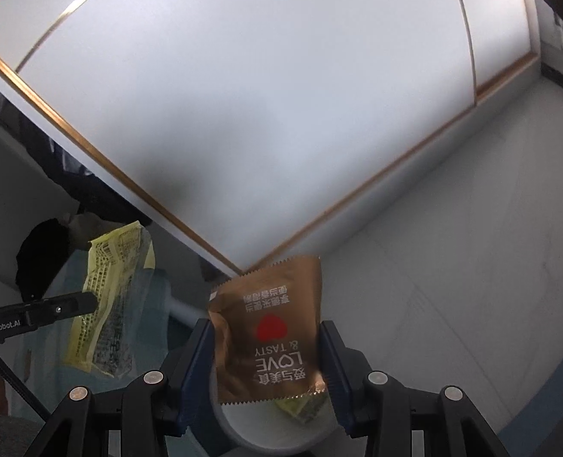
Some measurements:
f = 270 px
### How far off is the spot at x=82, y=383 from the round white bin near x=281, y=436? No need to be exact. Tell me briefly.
Roughly 30 centimetres.

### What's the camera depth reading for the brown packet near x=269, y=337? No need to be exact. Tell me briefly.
11 centimetres or so.

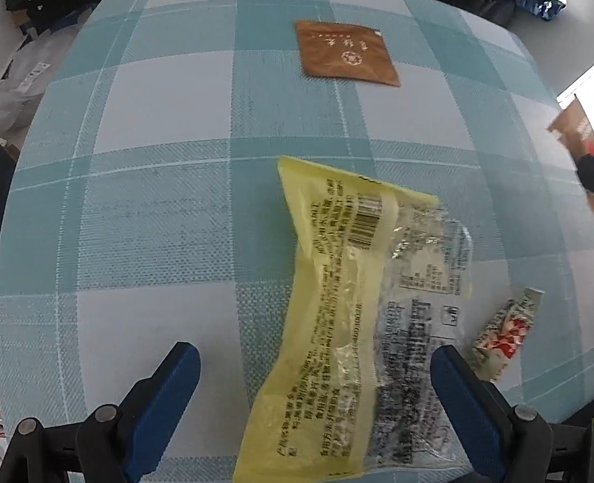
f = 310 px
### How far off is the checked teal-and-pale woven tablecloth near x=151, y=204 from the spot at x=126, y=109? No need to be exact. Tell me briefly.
Roughly 7 centimetres.

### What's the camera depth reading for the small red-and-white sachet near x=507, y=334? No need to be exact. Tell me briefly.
13 centimetres or so.

